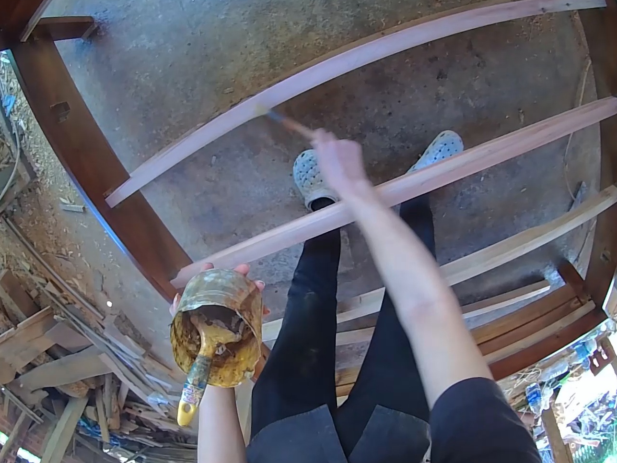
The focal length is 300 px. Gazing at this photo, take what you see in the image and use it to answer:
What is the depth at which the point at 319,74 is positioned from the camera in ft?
1.724

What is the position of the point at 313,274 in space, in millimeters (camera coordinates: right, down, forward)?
(14, 116, 787)

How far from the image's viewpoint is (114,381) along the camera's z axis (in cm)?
199.5

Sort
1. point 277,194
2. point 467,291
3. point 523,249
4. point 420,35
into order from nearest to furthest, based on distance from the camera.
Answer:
point 420,35
point 523,249
point 277,194
point 467,291

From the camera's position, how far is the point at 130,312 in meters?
1.515

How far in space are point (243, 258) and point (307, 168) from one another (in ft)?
1.204

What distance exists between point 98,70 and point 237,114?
0.793 m

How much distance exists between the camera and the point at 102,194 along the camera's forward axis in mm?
690

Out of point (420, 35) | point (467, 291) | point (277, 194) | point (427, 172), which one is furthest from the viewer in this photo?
point (467, 291)

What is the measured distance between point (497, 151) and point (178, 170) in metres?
1.064

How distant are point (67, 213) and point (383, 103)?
1548mm

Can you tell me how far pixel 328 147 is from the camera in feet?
1.753

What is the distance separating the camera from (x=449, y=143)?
83.4 centimetres

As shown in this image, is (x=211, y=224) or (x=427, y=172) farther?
(x=211, y=224)

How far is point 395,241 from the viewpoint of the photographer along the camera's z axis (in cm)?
41.3

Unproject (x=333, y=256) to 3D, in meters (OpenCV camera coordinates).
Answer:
(0.074, 0.074, 0.859)

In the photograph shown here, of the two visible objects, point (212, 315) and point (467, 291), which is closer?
point (212, 315)

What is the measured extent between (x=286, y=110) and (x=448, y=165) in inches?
22.26

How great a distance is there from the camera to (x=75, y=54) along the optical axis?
2.444 ft

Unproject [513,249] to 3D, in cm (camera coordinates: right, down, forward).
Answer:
(62.9, 5.4, 74.4)

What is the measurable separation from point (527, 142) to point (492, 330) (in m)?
0.942

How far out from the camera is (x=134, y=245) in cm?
76.1

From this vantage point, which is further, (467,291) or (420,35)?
(467,291)
